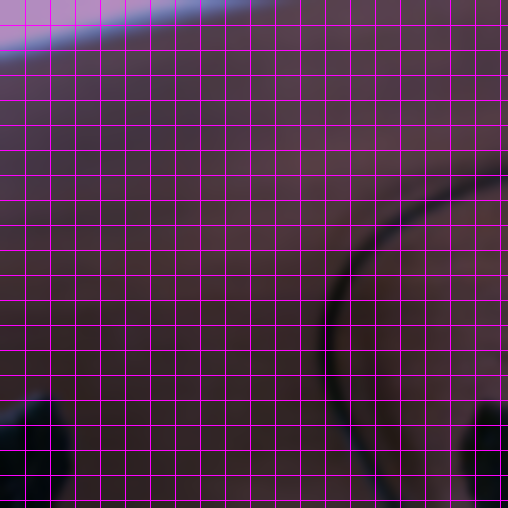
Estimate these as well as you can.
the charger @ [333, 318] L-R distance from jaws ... Right: 2.2 cm
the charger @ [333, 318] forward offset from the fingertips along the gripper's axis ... 6.2 cm
